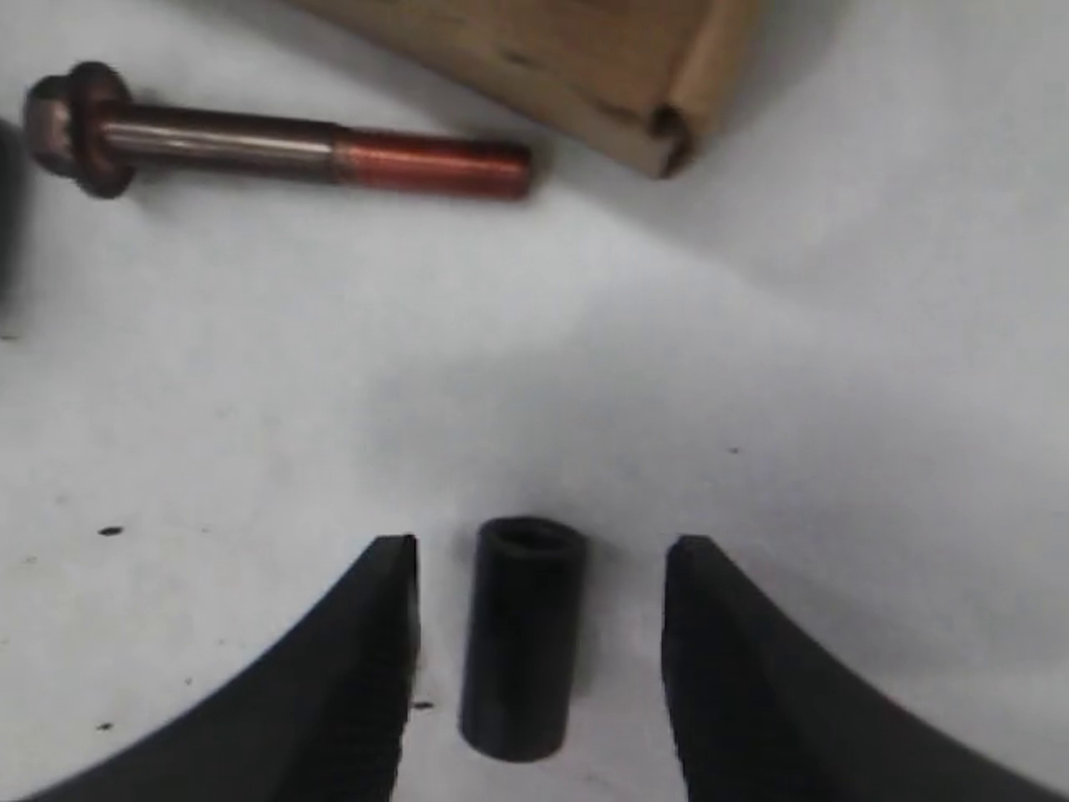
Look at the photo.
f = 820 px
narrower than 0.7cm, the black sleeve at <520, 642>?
No.

